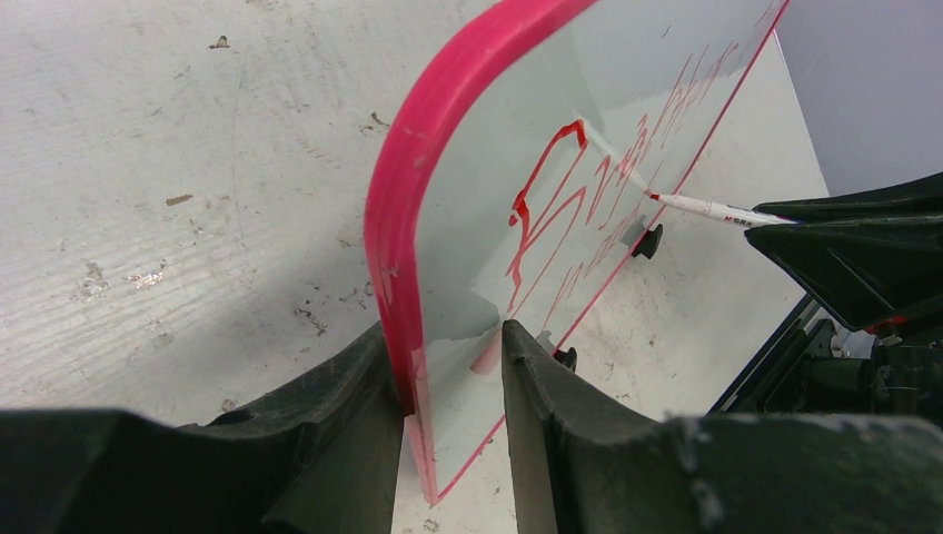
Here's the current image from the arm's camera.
(1) How deep is the marker seen at (735,216) relative to the fingertips, in the gripper's pointing direction?
Solution: Around 11.5 cm
(2) how far left or right do the fingers have to go to be in line with the marker seen at (735,216)
Solution: Right 15.3 cm
